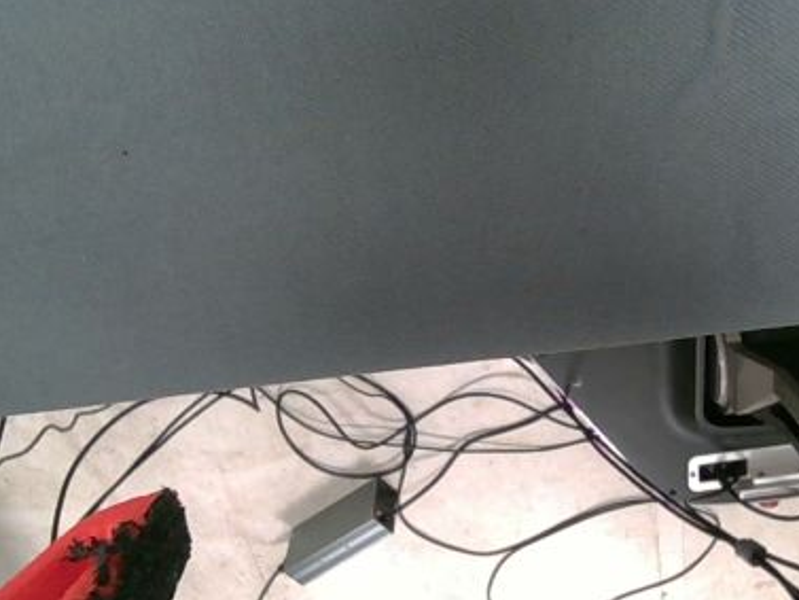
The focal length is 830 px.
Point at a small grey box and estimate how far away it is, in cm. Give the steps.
Location: (359, 518)
Endpoints: (284, 562), (394, 498)
Span in the image = √((394 - 284)² + (562 - 498)²) = 127 px
Real span ≈ 21.9 cm
Distance = focal length × real span / span in the image = 830 × 21.9 / 127 = 143.1 cm
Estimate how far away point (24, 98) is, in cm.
16.5
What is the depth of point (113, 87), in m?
0.17
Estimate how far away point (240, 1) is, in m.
0.16
